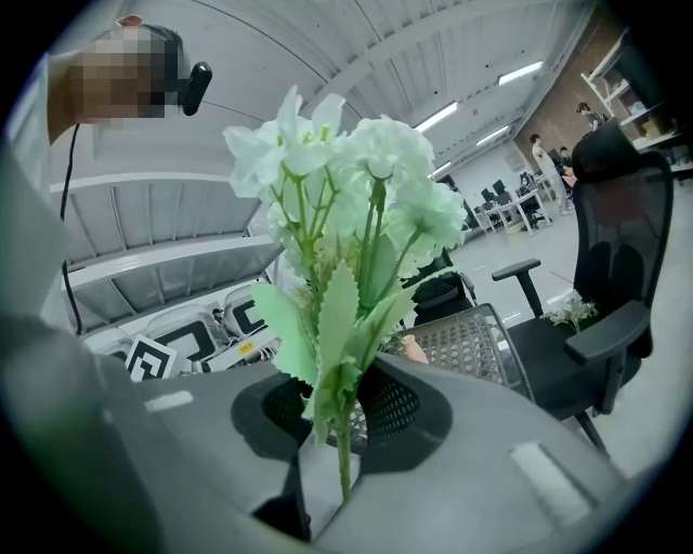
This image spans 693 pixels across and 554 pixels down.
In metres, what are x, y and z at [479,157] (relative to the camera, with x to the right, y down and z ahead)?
(3.996, -3.523, 3.565)

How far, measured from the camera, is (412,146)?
0.075m

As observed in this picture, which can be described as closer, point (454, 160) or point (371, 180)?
point (371, 180)

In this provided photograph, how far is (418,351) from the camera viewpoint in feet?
1.608

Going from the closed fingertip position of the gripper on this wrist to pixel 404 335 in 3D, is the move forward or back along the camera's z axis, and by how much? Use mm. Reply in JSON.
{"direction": "forward", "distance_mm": 692}

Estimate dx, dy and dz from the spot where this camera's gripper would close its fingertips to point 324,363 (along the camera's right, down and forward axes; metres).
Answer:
(-0.004, -0.011, -0.036)

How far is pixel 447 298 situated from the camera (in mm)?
1225

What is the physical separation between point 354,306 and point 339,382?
44mm

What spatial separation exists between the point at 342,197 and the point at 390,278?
2.06 inches

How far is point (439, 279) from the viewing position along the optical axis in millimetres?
1230

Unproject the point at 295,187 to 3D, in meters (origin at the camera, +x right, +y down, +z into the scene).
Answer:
(-0.028, -0.045, 0.079)

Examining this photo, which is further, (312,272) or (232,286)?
(232,286)

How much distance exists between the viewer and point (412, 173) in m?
0.080

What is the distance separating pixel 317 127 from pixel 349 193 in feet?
0.139

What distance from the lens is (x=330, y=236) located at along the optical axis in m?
0.089

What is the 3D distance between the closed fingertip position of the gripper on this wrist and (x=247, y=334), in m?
0.792

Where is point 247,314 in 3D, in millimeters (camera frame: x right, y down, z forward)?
(-500, 207, 727)

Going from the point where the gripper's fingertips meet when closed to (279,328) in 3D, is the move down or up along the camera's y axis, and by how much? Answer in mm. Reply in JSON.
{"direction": "up", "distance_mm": 25}

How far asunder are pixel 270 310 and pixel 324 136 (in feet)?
0.319

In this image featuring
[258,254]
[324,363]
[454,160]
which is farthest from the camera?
[454,160]

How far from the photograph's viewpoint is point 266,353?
1.791 feet

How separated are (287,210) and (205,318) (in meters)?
0.728

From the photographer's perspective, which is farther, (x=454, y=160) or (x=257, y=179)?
(x=454, y=160)

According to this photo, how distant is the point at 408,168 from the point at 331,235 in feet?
0.190

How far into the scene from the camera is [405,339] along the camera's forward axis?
51.7 cm

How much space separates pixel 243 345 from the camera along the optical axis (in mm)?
501

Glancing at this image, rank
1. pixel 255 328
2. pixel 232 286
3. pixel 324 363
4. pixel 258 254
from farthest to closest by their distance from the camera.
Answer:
pixel 232 286
pixel 258 254
pixel 255 328
pixel 324 363
